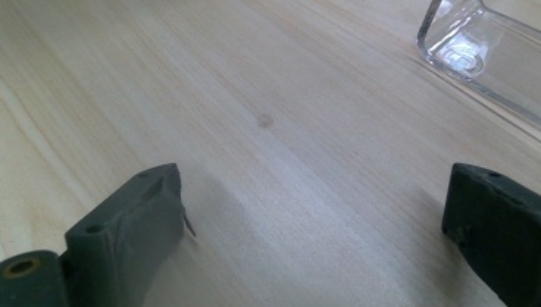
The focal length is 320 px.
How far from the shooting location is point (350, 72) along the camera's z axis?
13.2 centimetres

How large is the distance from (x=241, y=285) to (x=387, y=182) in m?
0.06

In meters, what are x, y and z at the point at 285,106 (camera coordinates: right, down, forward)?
(0.006, -0.018, 0.124)

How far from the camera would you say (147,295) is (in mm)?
92

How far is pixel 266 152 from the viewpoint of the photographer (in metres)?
0.12

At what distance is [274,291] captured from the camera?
9.1 centimetres

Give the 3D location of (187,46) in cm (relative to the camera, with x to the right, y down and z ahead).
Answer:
(-3.7, -4.7, 14.4)

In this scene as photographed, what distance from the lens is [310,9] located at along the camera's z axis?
0.15 m

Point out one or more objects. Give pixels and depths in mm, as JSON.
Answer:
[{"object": "organizer", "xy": [516, 52], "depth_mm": 133}]

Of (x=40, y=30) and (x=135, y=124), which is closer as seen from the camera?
(x=135, y=124)

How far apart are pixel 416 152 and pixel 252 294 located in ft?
0.24

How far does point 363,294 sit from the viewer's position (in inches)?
3.52

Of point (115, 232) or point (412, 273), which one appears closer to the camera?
point (115, 232)

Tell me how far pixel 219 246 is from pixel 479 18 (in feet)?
0.50

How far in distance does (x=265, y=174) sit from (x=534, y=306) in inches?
3.03

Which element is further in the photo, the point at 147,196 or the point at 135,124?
the point at 135,124

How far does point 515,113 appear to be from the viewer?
0.12 meters

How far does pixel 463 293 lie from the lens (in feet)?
0.29
